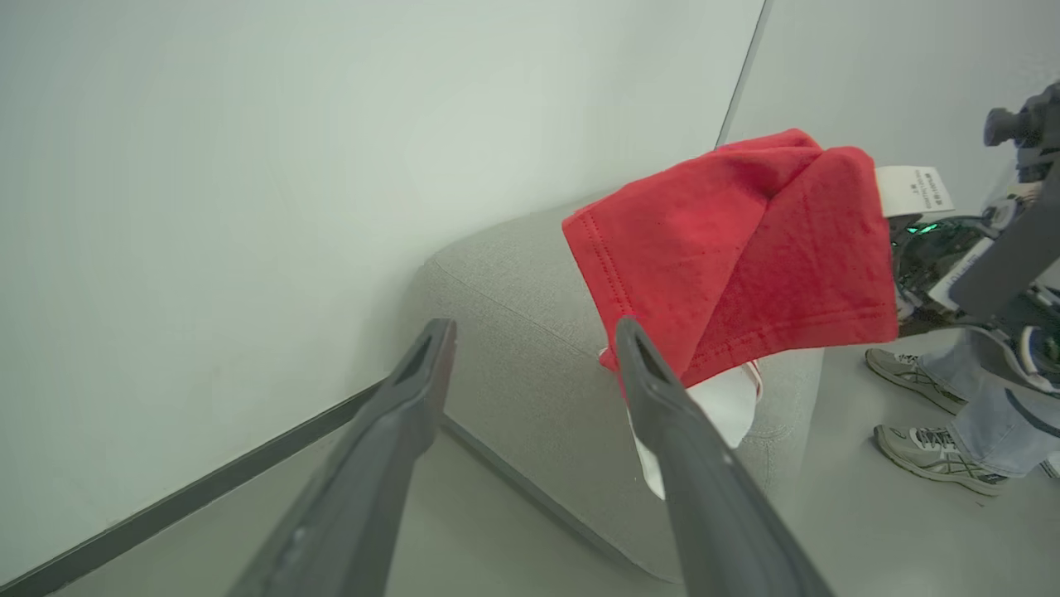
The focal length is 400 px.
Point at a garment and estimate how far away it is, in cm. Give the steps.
Position in the image: (730, 249)
Endpoints: (708, 153), (755, 358)
Size in pixels = √((755 - 708)² + (358 - 153)²) = 210 px
Actual size ≈ 12.3 cm
Depth = focal length · actual size / size in pixels = 400 · 12.3 / 210 = 23.4 cm
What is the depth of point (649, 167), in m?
1.263
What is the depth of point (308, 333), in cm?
57.3
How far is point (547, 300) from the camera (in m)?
0.510
